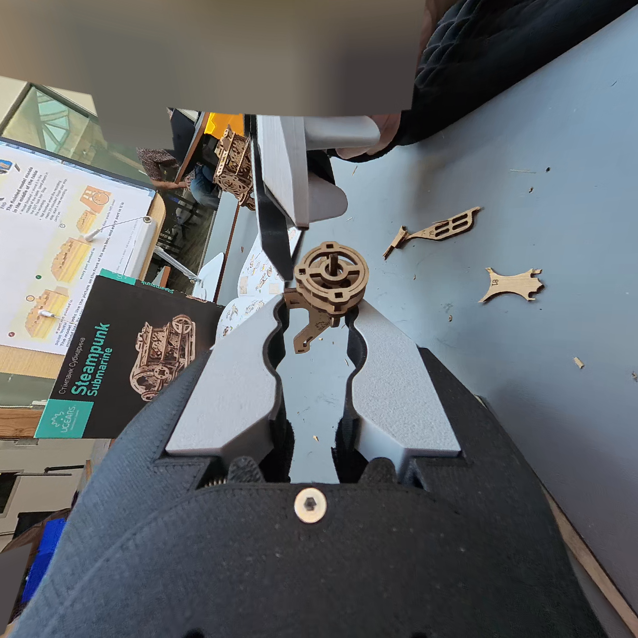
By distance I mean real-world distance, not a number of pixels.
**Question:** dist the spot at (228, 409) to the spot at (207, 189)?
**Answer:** Around 125.1 inches.

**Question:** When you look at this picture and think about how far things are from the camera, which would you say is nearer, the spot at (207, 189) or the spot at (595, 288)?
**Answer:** Going with the spot at (595, 288).

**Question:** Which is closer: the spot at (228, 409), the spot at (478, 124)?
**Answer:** The spot at (228, 409), by the look of it.

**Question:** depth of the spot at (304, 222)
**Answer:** About 4.1 inches from the camera.

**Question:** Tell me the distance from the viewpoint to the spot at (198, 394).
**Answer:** Around 3.0 inches.

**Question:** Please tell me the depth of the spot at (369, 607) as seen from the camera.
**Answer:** Depth: 1.5 inches.

